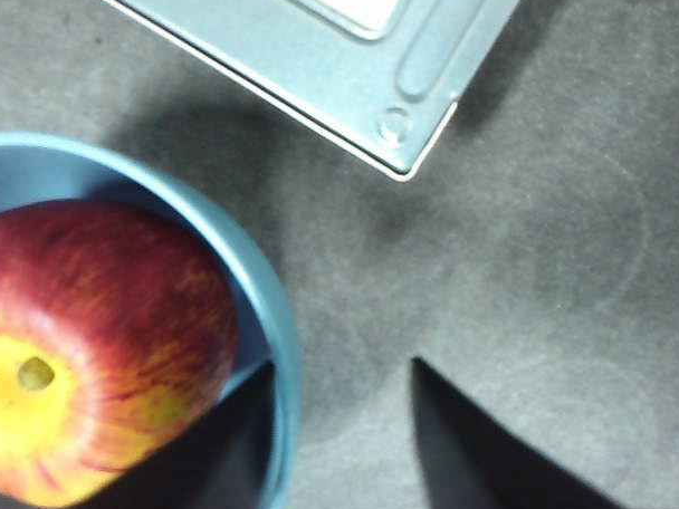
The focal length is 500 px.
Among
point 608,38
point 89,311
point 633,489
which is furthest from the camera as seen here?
point 633,489

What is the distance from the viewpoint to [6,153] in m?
0.116

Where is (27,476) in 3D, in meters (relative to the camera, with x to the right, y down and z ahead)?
(-0.067, 0.047, 0.108)

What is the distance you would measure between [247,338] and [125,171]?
0.224 ft

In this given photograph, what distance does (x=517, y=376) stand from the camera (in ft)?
0.504

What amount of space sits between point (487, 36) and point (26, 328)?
10.9cm

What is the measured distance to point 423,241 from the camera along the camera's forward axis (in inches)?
5.95

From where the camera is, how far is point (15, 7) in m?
0.161

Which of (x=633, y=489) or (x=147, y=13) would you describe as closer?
(x=147, y=13)

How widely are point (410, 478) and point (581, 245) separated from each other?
0.301 feet

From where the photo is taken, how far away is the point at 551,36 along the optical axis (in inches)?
5.31

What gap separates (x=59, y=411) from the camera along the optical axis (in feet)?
0.344

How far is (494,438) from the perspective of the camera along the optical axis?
3.30 inches

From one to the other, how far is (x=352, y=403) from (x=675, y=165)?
116 millimetres

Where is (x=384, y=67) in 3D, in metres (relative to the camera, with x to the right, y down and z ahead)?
(0.009, -0.039, 0.105)

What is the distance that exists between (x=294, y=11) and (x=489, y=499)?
9.8cm

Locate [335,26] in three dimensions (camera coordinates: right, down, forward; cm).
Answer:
(-0.1, -4.8, 10.7)

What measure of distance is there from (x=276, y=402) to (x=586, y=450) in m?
0.102

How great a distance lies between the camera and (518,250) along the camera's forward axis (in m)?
0.147

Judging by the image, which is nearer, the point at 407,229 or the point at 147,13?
the point at 147,13

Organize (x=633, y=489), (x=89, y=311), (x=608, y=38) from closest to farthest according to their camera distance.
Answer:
(x=89, y=311) < (x=608, y=38) < (x=633, y=489)

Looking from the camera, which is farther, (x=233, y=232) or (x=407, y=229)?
(x=407, y=229)

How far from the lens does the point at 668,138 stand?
134 millimetres
